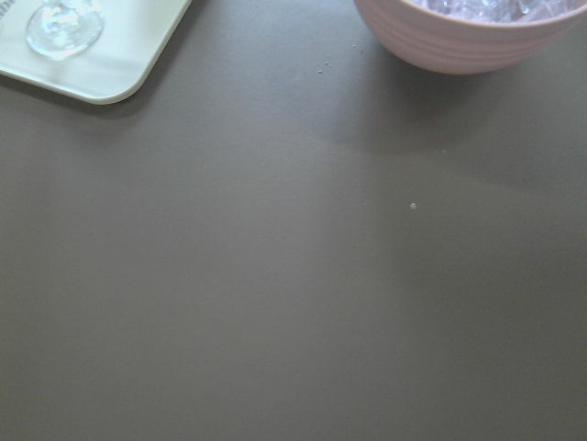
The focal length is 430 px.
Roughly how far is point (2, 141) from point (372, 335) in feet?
1.116

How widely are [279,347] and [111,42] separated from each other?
0.999 ft

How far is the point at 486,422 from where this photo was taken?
0.274 meters

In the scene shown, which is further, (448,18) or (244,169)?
(244,169)

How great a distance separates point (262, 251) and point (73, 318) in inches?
5.65

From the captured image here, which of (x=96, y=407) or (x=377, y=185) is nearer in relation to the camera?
(x=96, y=407)

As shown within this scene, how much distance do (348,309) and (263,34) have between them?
25.7 centimetres

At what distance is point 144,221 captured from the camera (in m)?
0.329

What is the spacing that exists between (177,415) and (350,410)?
114mm

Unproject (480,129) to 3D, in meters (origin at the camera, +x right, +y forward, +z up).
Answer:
(0.153, 0.350, 0.077)

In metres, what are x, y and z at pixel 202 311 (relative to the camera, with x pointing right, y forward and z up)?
(-0.065, 0.303, -0.063)

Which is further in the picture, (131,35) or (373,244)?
(131,35)

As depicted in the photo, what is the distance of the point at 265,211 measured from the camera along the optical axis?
0.330 m

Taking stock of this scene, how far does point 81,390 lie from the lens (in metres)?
0.290

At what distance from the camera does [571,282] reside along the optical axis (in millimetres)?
304

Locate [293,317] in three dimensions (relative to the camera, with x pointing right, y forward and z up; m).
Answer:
(0.000, 0.301, -0.067)

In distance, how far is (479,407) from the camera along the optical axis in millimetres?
278

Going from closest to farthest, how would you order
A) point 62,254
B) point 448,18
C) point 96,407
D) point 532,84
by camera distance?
point 448,18
point 96,407
point 62,254
point 532,84

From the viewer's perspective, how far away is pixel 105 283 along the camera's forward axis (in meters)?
0.314

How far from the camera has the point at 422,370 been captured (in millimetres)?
287

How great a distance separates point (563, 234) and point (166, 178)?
307mm

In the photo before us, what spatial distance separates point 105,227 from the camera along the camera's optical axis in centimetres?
32.9

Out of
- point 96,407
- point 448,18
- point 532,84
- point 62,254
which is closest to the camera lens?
point 448,18
